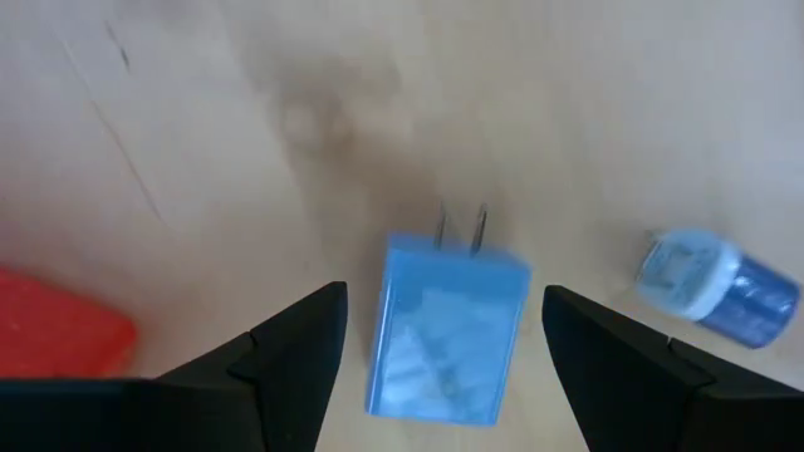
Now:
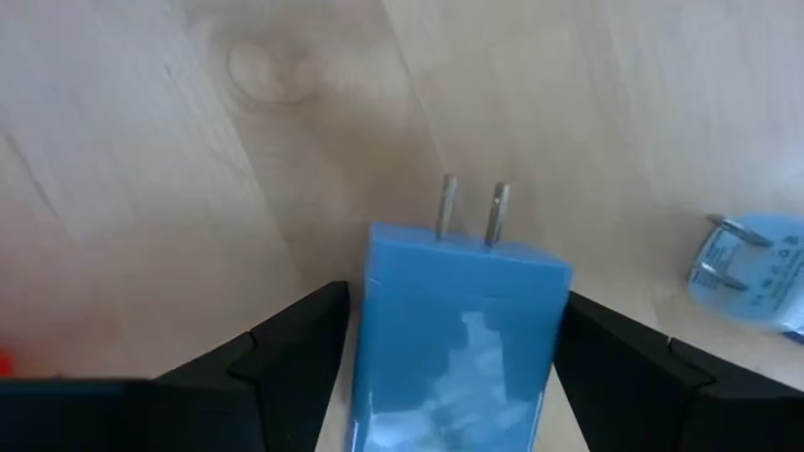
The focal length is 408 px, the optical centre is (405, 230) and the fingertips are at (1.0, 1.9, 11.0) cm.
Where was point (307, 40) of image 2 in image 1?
[338, 99]
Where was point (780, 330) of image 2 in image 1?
[693, 319]
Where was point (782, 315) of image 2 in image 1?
[691, 307]
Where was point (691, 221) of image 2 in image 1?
[638, 234]
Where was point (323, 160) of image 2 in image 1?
[350, 184]
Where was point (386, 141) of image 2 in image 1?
[397, 171]
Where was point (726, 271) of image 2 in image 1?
[662, 273]
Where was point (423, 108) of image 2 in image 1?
[426, 148]
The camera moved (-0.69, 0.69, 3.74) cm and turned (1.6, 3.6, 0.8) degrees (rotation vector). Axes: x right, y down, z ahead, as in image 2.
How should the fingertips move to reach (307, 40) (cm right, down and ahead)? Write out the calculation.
In image 1: (338, 99)
Lens distortion: small
Corrected for the turn = (338, 99) rotated by (-1.6, -3.6, -0.8) degrees = (310, 111)
Parallax in y = 111 - 40 = 71 px
Pixels from centre = 111 - 230 = -119 px
Depth = (focal length * move down - pixels from centre * move ahead) / parallax = (408 * 0.69 - (-119) * 3.74) / 71 = (281.52 - (-445.06)) / 71 = 726.58 / 71 = 10.2 cm
Right of the camera = (x - centre x) * depth / focal length = (307 - 405) * 10.2 / 408 = -2.4 cm
Down from the camera = (y - centre y) * depth / focal length = (40 - 230) * 10.2 / 408 = -4.7 cm
Offset = (right, down, depth) - fingertips = (-2.4, -4.7, 10.2) - (1.0, 1.9, 11.0) = (-3.4, -6.6, -0.8) cm
Would closing now pinch that exact spot? no
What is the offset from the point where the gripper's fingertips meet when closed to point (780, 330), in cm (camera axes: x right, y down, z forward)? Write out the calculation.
In image 1: (693, 319)
Lens distortion: small
Corrected for the turn = (693, 319) rotated by (-1.6, -3.6, -0.8) degrees = (659, 323)
Parallax in x = 659 - 780 = -121 px
Pixels from centre = 659 - 405 = 254 px
Depth = (focal length * move right - pixels from centre * move ahead) / parallax = (408 * (-0.69) - 254 * 3.74) / (-121) = (-281.52 - 949.96) / (-121) = -1231.48 / (-121) = 10.2 cm
Right of the camera = (x - centre x) * depth / focal length = (780 - 405) * 10.2 / 408 = 9.4 cm
Down from the camera = (y - centre y) * depth / focal length = (330 - 230) * 10.2 / 408 = 2.5 cm
Offset = (right, down, depth) - fingertips = (9.4, 2.5, 10.2) - (1.0, 1.9, 11.0) = (8.4, 0.6, -0.8) cm
Would closing now pinch that exact spot? no
